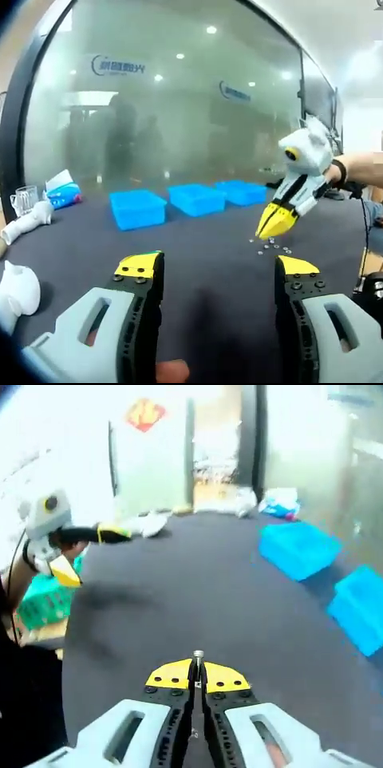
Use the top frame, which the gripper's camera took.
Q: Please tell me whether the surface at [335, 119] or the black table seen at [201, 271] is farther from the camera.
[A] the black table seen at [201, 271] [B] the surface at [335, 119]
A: [B]
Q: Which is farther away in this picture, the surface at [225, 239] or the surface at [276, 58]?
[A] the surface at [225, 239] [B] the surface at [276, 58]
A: [B]
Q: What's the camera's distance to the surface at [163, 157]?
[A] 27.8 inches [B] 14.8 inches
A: [A]
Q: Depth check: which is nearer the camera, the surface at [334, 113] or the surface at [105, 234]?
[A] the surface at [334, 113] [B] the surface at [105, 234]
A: [B]
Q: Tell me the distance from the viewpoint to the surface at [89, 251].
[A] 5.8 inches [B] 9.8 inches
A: [B]
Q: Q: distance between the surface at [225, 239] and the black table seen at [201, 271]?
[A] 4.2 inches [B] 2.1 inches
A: [A]
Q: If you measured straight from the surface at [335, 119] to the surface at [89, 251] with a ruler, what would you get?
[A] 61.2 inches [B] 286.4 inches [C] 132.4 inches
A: [A]
